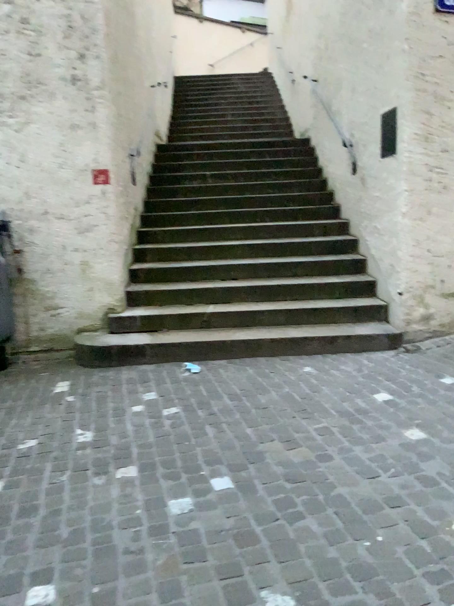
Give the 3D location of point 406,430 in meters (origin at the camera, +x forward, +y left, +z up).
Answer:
(2.74, -0.99, -0.74)

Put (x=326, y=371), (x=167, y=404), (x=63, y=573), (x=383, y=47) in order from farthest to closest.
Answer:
(x=383, y=47)
(x=326, y=371)
(x=167, y=404)
(x=63, y=573)

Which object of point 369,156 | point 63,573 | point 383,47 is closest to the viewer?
point 63,573

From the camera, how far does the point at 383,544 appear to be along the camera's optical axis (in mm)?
1920

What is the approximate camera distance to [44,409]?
3303 mm

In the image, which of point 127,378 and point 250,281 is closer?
point 127,378

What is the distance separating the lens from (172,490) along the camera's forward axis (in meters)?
2.33

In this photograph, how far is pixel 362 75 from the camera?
4.69m

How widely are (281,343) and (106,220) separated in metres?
1.86

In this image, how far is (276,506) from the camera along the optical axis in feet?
7.13

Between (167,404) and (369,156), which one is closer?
(167,404)

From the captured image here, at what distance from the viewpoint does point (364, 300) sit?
4.54 meters

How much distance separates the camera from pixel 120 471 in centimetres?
251

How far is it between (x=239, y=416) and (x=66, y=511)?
1.15 meters

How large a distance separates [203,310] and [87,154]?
169 cm

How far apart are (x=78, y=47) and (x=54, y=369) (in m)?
2.71

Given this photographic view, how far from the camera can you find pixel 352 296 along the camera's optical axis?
15.2 ft

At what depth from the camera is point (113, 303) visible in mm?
4449

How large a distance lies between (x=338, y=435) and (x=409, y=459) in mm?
396

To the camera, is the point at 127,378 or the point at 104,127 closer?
the point at 127,378

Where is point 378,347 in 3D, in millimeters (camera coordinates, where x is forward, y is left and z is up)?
(4023, -1225, -415)

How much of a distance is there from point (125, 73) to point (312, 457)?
3.78 m

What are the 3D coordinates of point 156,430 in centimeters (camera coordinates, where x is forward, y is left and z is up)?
(291, 41, -78)
